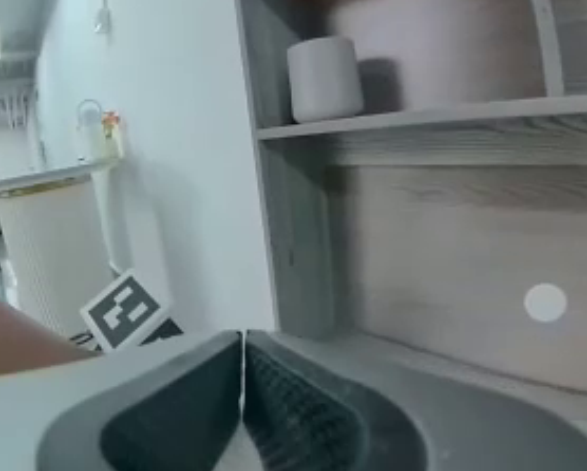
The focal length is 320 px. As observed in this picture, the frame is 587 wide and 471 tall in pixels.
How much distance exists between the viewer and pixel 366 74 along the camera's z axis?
394 mm

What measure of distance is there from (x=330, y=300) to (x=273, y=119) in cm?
30.1

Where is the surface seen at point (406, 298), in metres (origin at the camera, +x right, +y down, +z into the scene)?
(0.165, 0.094, 0.465)

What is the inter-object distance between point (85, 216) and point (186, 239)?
298 millimetres

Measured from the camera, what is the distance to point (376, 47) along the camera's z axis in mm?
370

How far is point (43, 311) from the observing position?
71.8 cm

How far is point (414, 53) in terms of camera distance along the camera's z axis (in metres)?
0.34

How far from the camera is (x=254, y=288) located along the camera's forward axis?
74.0cm

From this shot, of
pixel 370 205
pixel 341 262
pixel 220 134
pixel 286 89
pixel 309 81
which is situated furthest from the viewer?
pixel 220 134

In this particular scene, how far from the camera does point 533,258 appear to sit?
334mm

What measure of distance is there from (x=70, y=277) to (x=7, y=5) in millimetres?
3475

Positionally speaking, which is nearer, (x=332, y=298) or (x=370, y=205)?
(x=370, y=205)

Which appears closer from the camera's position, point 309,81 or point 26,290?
point 309,81

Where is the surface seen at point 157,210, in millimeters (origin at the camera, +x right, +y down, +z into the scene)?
(-465, -78, 1026)

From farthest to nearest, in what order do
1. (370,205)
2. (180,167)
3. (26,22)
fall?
(26,22) > (180,167) > (370,205)

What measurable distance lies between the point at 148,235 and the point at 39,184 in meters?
0.56

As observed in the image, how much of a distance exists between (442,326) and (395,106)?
30.7 cm

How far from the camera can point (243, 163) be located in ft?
2.08

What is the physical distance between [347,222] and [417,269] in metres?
0.12

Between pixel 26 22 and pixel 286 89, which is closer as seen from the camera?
pixel 286 89

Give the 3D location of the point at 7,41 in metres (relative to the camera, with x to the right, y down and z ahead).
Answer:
(-3.416, -2.215, 2.433)

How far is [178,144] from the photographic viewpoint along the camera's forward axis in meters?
0.80

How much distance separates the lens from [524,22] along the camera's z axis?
25.2 cm
